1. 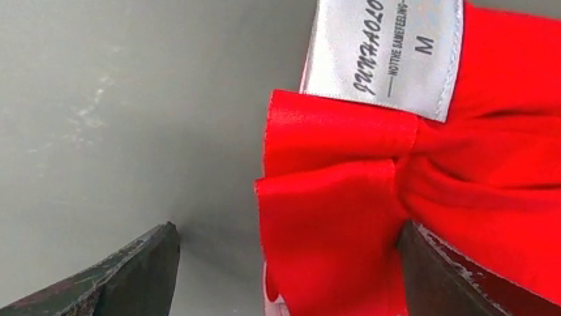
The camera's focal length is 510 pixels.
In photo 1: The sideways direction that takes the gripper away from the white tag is left.
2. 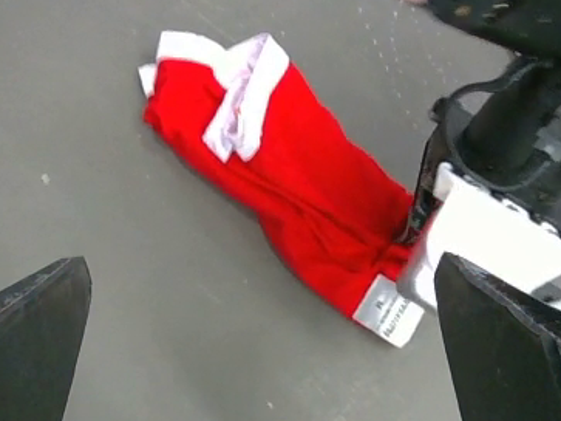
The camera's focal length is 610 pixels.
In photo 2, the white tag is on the right.
